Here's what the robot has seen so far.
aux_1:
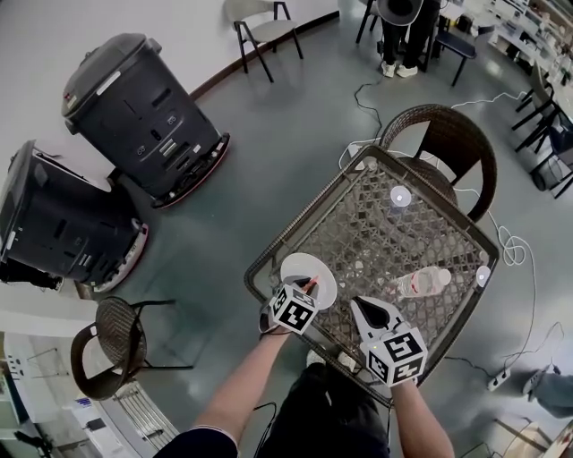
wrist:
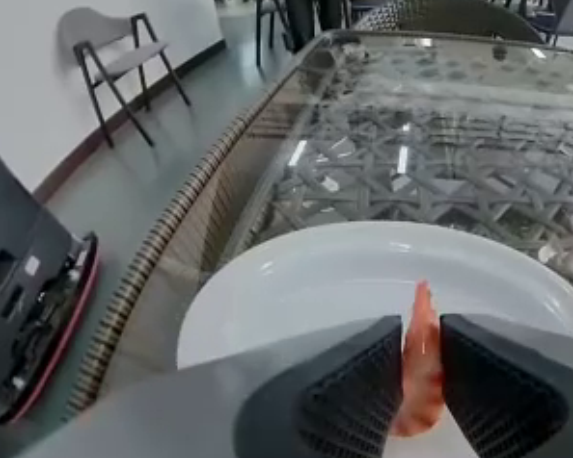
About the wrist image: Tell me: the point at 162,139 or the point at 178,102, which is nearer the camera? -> The point at 162,139.
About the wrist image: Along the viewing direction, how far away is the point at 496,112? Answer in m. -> 0.22 meters.
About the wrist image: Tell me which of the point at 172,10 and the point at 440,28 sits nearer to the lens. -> The point at 440,28.
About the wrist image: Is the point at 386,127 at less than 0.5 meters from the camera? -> Yes.
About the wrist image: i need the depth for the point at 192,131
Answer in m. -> 1.64 meters.
